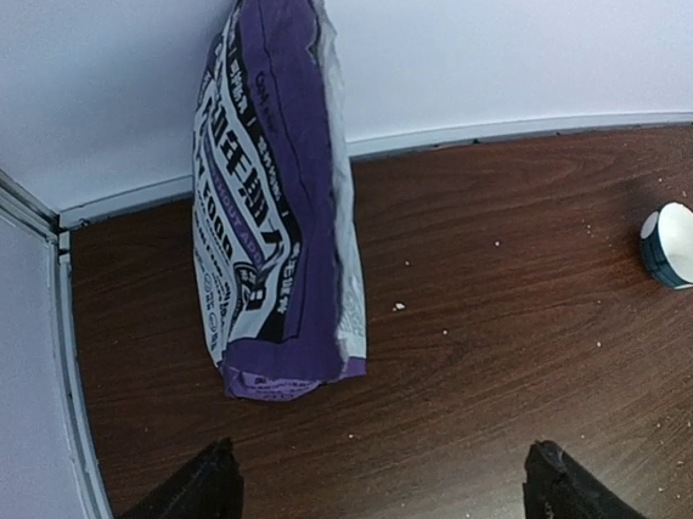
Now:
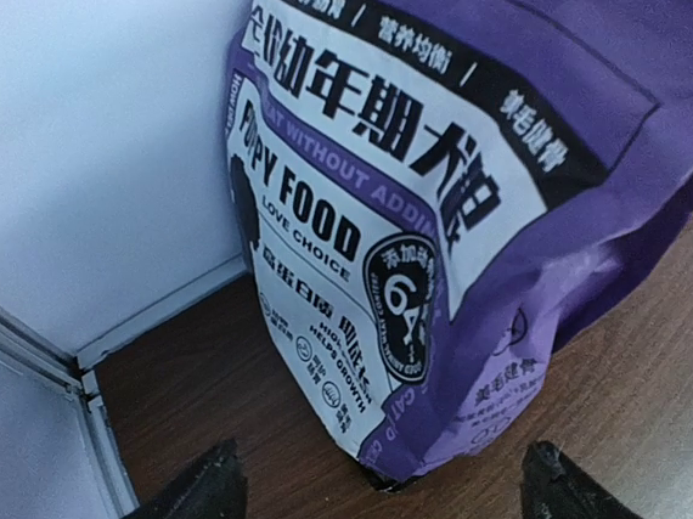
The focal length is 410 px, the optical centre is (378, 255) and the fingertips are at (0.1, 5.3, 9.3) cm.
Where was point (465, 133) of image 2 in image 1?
[282, 240]
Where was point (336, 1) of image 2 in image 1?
[243, 100]
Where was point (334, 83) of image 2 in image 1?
[234, 155]
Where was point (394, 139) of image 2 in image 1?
[256, 211]
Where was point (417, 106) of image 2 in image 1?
[266, 205]
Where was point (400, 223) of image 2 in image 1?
[252, 259]
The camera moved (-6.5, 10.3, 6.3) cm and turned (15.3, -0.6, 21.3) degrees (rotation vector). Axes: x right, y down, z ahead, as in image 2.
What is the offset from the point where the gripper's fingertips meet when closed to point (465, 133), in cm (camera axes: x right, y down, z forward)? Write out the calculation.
In image 1: (282, 240)
Lens distortion: small
With the camera's turn undone = (282, 240) rotated by (-15.3, 0.6, -21.3) degrees = (305, 386)
Shift in y = 386 - 133 = 253 px
Pixels from centre = 386 - 255 = 131 px
Depth = (focal length * move down - pixels from centre * move ahead) / shift = (410 * 10.3 - 131 * 6.3) / 253 = (4223 - 825.3) / 253 = 3397.7 / 253 = 13.4 cm
Right of the camera ~ 2.9 cm
Down from the camera ~ -4.2 cm
Offset = (right, down, depth) - fingertips = (2.9, -4.2, 13.4) - (0.1, 5.3, 9.3) = (2.8, -9.5, 4.1) cm
Is that point where the fingertips would close? no
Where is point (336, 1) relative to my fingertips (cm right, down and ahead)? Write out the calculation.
In image 1: (243, 100)
Lens distortion: too large to triangulate
Depth ~ 14.2 cm
Right of the camera ~ -1.7 cm
Down from the camera ~ -10.1 cm
Offset = (right, down, depth) - fingertips = (-1.7, -10.1, 14.2) - (0.1, 5.3, 9.3) = (-1.8, -15.4, 4.9) cm
Is that point where the fingertips would close? no
